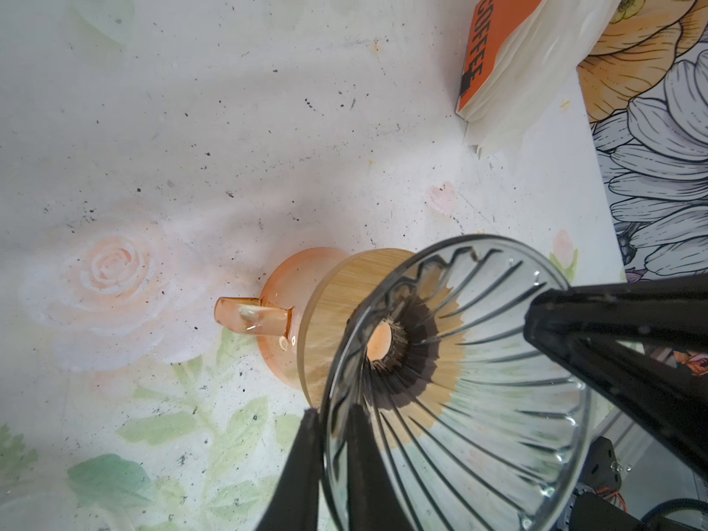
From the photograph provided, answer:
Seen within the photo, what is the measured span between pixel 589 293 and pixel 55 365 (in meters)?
0.278

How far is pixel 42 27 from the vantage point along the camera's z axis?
0.555ft

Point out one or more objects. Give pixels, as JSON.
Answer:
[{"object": "dripper", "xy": [472, 390]}]

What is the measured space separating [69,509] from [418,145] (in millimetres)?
366

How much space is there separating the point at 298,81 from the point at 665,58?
483 millimetres

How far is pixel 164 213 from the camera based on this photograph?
199mm

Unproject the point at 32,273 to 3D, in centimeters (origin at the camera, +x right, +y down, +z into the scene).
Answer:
(-19.4, 0.5, 16.8)

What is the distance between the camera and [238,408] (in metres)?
0.221

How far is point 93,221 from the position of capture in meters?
0.181

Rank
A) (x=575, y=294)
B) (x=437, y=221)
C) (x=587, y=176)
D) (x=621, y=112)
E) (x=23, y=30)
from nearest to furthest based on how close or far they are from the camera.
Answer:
1. (x=575, y=294)
2. (x=23, y=30)
3. (x=437, y=221)
4. (x=587, y=176)
5. (x=621, y=112)

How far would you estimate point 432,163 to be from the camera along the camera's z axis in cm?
30.4

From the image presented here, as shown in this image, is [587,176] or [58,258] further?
[587,176]

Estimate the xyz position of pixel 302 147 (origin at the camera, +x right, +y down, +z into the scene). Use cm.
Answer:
(-4.3, -9.2, 24.4)

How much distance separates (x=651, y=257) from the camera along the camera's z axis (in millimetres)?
491

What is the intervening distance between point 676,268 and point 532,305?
541 millimetres

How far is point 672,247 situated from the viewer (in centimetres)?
46.8

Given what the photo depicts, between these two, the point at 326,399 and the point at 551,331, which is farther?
the point at 551,331

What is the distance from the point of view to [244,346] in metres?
0.223
